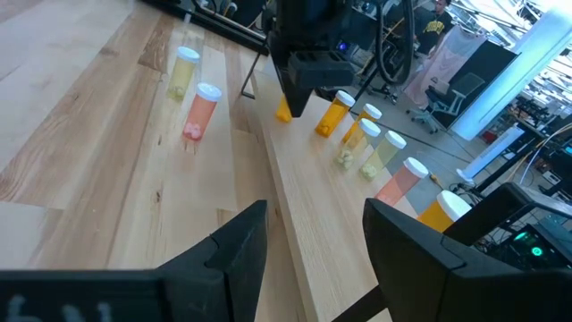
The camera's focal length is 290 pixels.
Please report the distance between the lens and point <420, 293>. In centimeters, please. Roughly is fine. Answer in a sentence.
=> Point <420, 293> sits about 7 centimeters away.
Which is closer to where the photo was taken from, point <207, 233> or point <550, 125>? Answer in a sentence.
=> The closer one is point <207, 233>.
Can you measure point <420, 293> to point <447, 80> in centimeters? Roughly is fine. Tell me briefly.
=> roughly 458 centimeters
